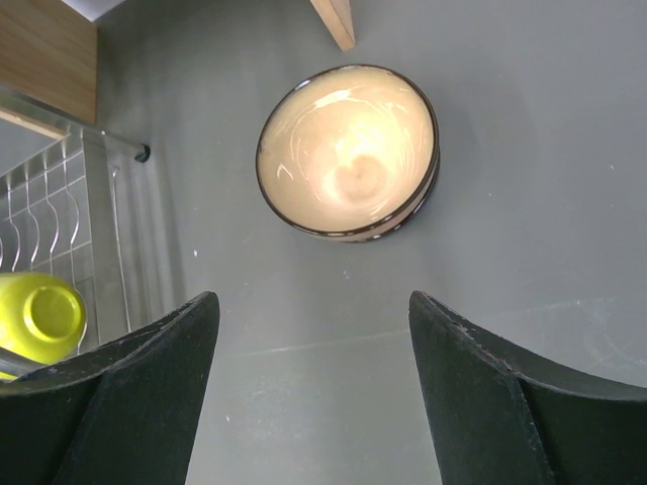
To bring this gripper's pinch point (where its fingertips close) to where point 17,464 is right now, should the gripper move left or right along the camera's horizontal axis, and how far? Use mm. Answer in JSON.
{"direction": "left", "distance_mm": 39}

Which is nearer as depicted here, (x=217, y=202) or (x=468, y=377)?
(x=468, y=377)

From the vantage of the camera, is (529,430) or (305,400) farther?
(305,400)

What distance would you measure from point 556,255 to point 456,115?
0.143m

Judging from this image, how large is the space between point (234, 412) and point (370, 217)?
0.243 meters

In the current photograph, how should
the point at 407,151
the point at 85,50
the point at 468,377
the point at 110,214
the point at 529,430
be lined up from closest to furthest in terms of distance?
the point at 529,430, the point at 468,377, the point at 407,151, the point at 110,214, the point at 85,50

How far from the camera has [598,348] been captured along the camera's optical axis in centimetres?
27.9

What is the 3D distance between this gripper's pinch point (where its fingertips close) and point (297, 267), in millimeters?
240

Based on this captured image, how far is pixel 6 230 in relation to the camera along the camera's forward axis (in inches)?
22.33

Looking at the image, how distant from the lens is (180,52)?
502 millimetres

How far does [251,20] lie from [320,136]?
0.245m

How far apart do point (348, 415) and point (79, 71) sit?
0.565 meters

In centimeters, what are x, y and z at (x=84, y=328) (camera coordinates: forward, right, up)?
(42.5, -25.9, -9.0)

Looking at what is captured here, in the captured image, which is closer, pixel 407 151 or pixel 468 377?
pixel 468 377

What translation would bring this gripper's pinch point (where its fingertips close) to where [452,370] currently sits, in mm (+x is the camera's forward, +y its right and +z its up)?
(-48, 37, -12)

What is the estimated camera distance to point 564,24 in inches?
12.56

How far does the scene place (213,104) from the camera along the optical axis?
1.527ft

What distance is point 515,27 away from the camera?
1.099 feet

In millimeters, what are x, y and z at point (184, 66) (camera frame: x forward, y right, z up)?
(495, -175, 227)

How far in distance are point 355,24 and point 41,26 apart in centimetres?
41.0

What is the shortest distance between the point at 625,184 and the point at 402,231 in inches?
6.57

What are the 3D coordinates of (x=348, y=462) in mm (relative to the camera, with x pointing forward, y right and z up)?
(341, 22, -188)

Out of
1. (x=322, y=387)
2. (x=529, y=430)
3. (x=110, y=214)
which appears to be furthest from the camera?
(x=110, y=214)

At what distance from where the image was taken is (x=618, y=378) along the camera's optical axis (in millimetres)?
272

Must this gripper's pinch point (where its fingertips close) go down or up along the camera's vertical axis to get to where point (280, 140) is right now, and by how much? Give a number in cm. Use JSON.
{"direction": "up", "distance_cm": 10.0}

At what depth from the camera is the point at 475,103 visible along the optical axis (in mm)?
340

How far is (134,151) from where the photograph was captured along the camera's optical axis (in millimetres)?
487
